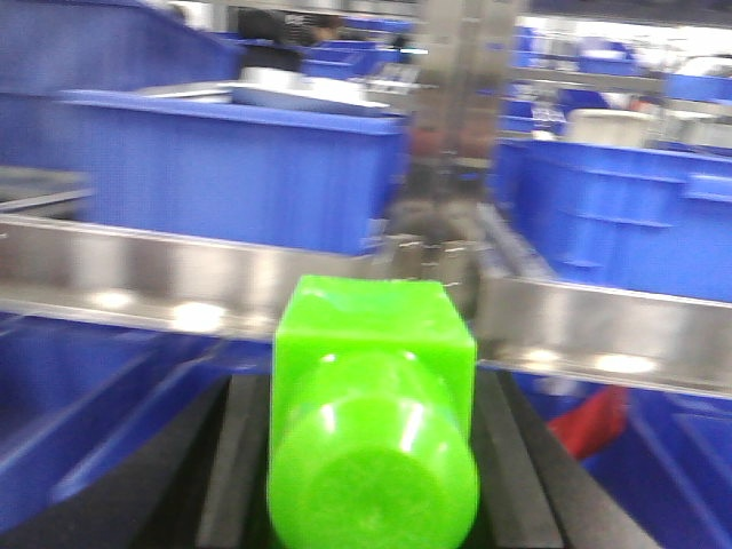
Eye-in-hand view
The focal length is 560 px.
In the actual world, the spot at (342, 240) is how far from the steel shelf rail near (173, 280)?
A) 19.3 centimeters
B) 9.9 centimeters
C) 37.7 centimeters
Answer:
A)
Does the steel shelf rail near (173, 280) appear closer to the camera than the spot at (299, 320) in this picture?
A) Yes
B) No
Answer:
B)
Depth to the bright green block near (372, 424), please.
A) 3.8 centimeters
B) 7.9 centimeters
Answer:
B)
In this image, is the spot at (691, 520) over 200 centimeters away from the camera?
A) Yes
B) No
Answer:
B)
For this image, determine the depth of the spot at (333, 487).
A) 3.9 centimeters
B) 2.0 centimeters
C) 1.0 centimeters
D) 7.9 centimeters
Answer:
D)
For this image, is the camera closer to the spot at (25, 89) or not, when compared with the spot at (342, 240)?
A) No
B) Yes
Answer:
A)
Compute the depth of the spot at (677, 309) in camera coordinates.
A) 230.1 centimeters
B) 59.5 centimeters
C) 117.0 centimeters
D) 452.4 centimeters
Answer:
B)
